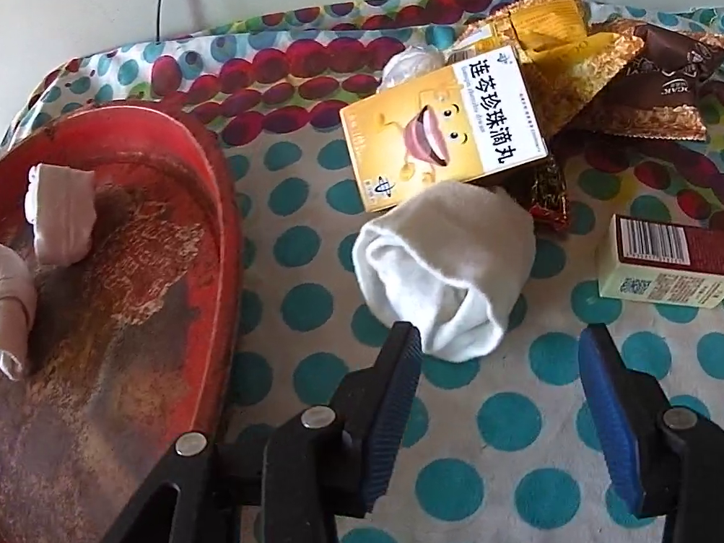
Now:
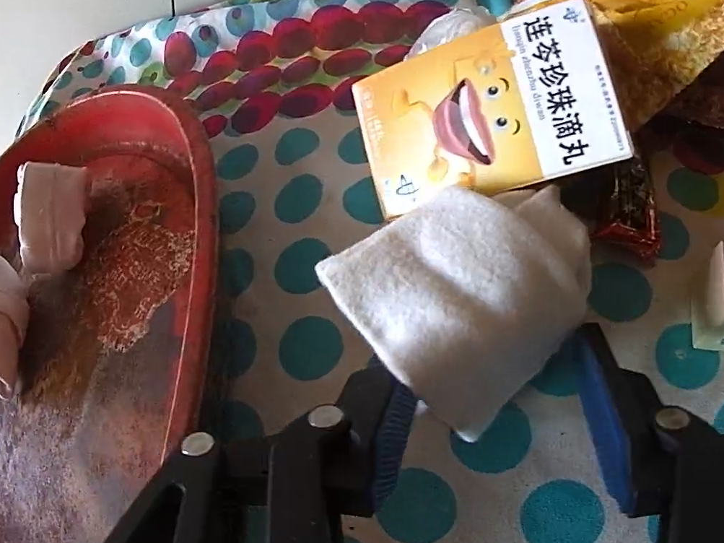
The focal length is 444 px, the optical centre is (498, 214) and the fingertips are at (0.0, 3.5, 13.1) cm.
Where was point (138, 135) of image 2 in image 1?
[136, 145]
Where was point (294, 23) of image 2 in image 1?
[271, 53]
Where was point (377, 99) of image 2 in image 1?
[360, 120]
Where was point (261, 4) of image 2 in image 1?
[243, 35]
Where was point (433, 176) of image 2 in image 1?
[404, 176]
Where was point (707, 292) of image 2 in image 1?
[607, 254]
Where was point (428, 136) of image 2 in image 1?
[400, 147]
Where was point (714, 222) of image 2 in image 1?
[616, 207]
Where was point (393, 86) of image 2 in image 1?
[373, 110]
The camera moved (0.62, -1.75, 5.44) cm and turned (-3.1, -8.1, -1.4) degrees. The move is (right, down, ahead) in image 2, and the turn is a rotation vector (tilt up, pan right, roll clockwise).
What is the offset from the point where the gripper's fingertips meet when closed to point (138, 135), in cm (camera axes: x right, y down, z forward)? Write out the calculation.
Same point in image 1: (136, 145)
Lens distortion: significant, but it mostly cancels in the depth
Without the rotation = (136, 145) rotated by (3.1, 8.1, 1.4) degrees = (229, 121)
Shift in x = 229 - 138 = 91 px
Pixels from centre = 229 - 498 = -269 px
Depth = (focal length * move right - pixels from centre * move ahead) / shift = (444 * 0.62 - (-269) * 5.44) / 91 = (275.28 - (-1463.36)) / 91 = 1738.64 / 91 = 19.1 cm
Right of the camera ≈ -20.9 cm
Down from the camera ≈ -4.6 cm
From the fingertips = (right, down, depth) - fingertips = (-20.9, -4.6, 19.1) - (0.0, 3.5, 13.1) = (-20.9, -8.1, 6.0) cm
Between the fingers? no
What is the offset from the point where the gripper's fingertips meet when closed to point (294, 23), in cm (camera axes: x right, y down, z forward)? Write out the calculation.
Same point in image 1: (271, 53)
Lens distortion: too large to triangulate
Depth ≈ 24.7 cm
Right of the camera ≈ -13.3 cm
Down from the camera ≈ -12.4 cm
From the fingertips = (right, down, depth) - fingertips = (-13.3, -12.4, 24.7) - (0.0, 3.5, 13.1) = (-13.3, -15.9, 11.6) cm
Between the fingers? no
